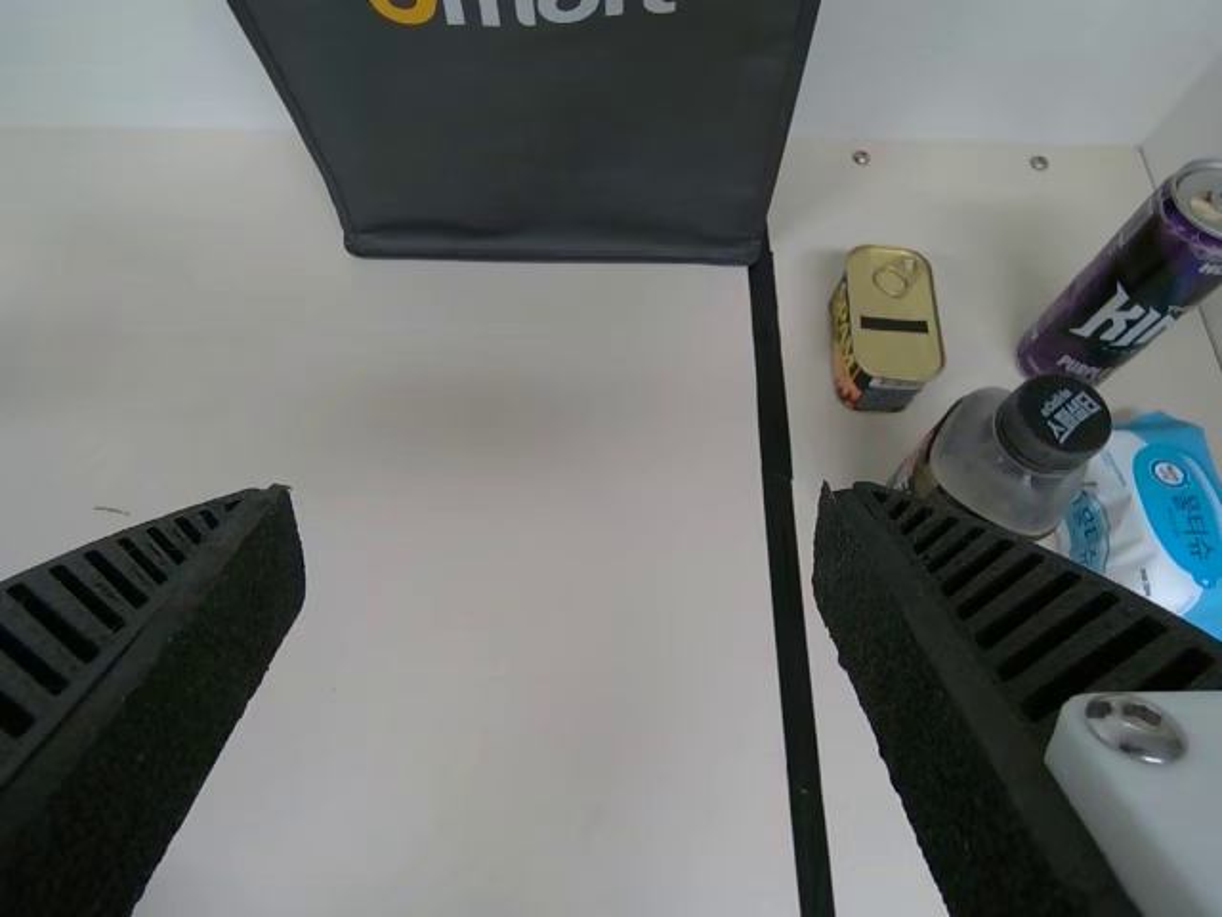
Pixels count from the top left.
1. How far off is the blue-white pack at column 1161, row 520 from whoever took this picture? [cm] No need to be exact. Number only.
41
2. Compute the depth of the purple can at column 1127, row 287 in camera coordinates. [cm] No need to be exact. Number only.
42
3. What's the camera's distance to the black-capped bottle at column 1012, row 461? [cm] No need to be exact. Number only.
32
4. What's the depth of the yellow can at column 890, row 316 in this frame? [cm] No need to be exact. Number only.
47
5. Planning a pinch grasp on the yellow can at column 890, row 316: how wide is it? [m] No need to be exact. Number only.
0.07
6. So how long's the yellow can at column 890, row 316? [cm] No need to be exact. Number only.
11
